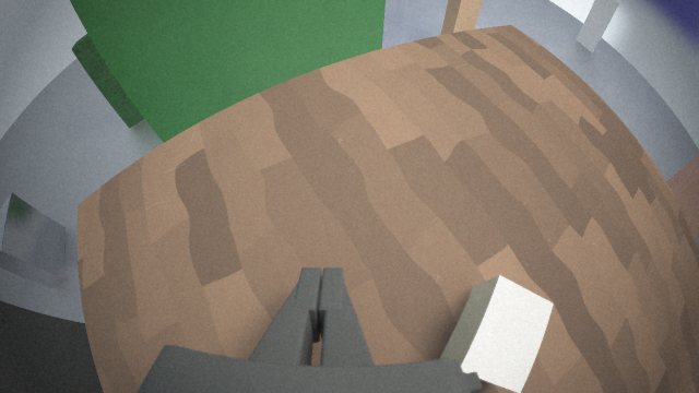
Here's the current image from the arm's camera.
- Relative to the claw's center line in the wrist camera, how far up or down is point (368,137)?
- 2 inches up
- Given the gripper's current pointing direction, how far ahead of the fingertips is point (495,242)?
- 1 inch
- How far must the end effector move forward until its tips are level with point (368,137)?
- 3 inches
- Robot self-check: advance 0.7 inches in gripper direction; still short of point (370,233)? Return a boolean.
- true
